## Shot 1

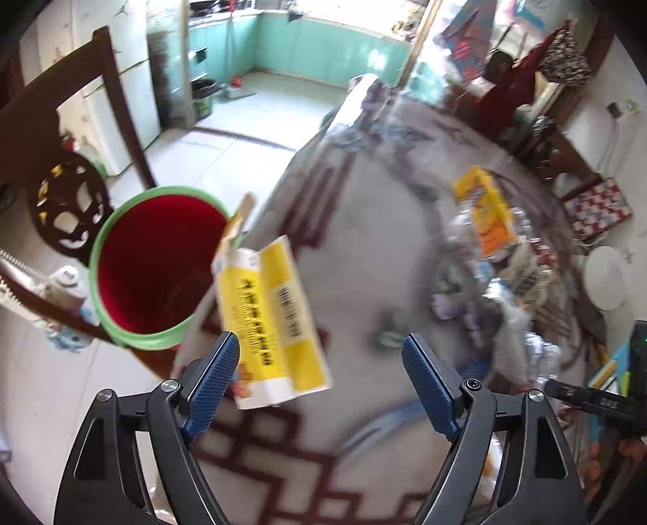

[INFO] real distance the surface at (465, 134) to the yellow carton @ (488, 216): 381 millimetres.
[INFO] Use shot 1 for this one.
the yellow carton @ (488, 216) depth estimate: 266 millimetres.
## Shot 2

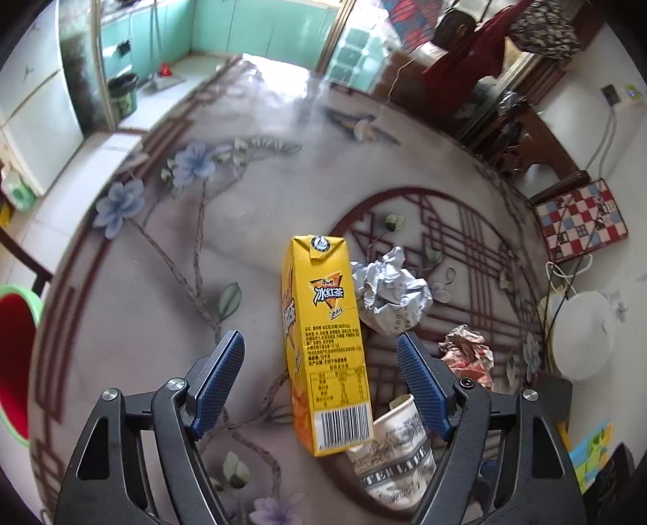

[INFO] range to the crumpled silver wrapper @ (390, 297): 176 millimetres.
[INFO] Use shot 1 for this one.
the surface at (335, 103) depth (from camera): 1889 millimetres.
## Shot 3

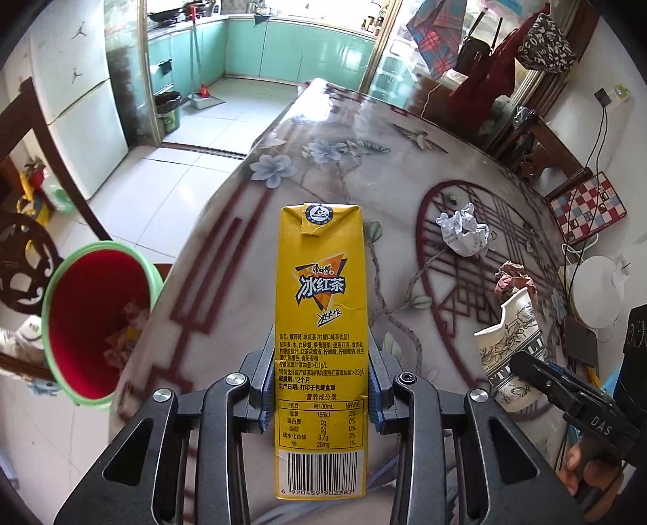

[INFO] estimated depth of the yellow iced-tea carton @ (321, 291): 94 millimetres.
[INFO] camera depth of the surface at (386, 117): 449 millimetres.
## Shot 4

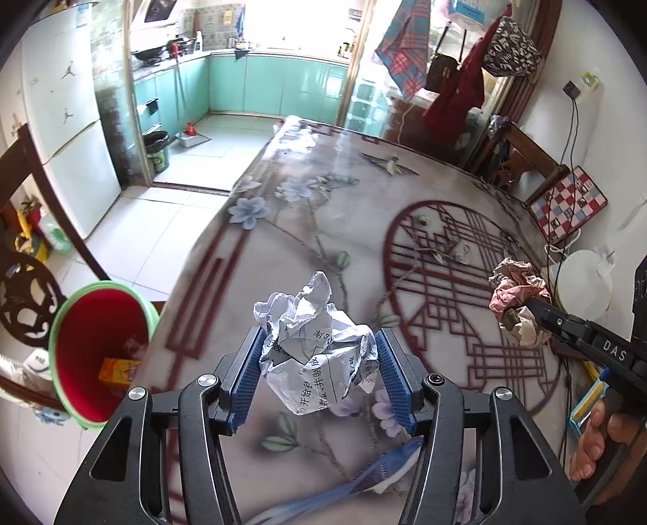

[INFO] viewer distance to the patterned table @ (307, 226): 339 millimetres.
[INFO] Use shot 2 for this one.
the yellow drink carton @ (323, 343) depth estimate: 130 millimetres.
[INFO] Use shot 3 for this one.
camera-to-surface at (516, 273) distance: 272 millimetres.
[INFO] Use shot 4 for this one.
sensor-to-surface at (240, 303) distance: 256 millimetres.
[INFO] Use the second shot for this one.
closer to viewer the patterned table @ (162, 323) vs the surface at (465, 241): The patterned table @ (162, 323).
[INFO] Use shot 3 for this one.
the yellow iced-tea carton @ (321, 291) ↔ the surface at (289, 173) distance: 242 millimetres.
